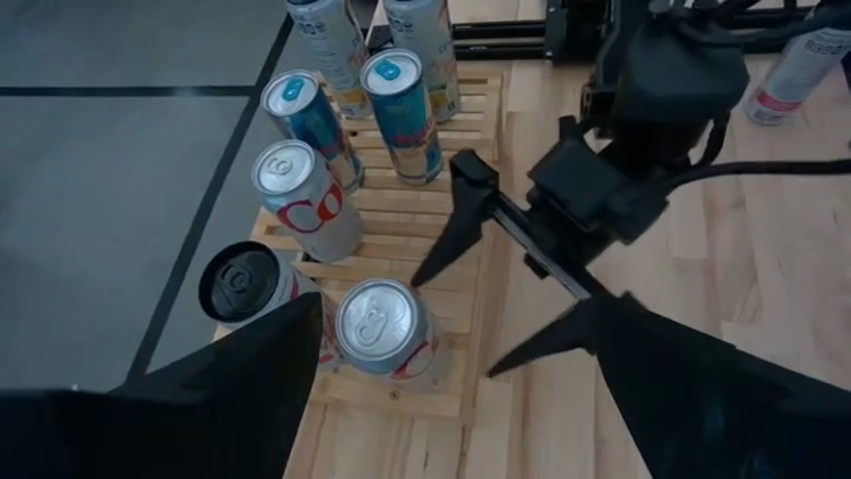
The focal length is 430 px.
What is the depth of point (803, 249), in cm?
52.4
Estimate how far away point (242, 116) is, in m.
2.126
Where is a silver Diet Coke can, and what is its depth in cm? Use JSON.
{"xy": [249, 284], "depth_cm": 26.3}
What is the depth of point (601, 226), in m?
0.248
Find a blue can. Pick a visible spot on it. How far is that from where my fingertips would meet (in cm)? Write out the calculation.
Where the fingertips would meet: pixel (468, 319), depth: about 11.0 cm
Blue can: pixel (294, 99), depth: about 36.1 cm
Ahead = object depth - fingertip depth = 36.1 - 11.0 = 25.1 cm
Right of the fingertips: about -12.3 cm
Down from the fingertips: about -14.1 cm
Total distance = sqrt(ahead^2 + right^2 + down^2) = sqrt(25.1^2 + (-12.3)^2 + (-14.1)^2) = 31.3 cm
